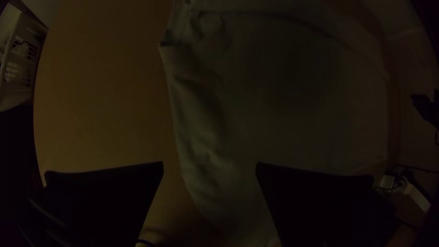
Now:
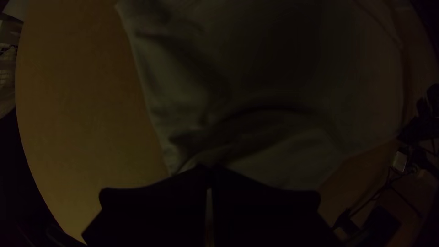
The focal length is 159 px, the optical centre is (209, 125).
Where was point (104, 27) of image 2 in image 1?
[142, 63]
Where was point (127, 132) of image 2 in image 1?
[156, 152]
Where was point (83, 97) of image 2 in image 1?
[118, 118]
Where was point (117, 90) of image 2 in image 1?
[152, 118]
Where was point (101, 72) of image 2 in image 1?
[138, 100]
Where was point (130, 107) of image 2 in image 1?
[161, 133]
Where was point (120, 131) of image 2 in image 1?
[149, 151]
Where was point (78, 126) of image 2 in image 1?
[109, 141]
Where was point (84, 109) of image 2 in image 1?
[118, 128]
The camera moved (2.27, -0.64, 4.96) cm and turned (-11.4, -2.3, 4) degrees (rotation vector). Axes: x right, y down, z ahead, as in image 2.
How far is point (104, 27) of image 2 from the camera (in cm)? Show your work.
Same point in image 1: (142, 63)
Lens distortion: too large to triangulate
Depth ≈ 11.0 cm
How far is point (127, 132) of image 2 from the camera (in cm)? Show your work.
Same point in image 1: (156, 152)
Lens distortion: too large to triangulate
Depth ≈ 13.4 cm
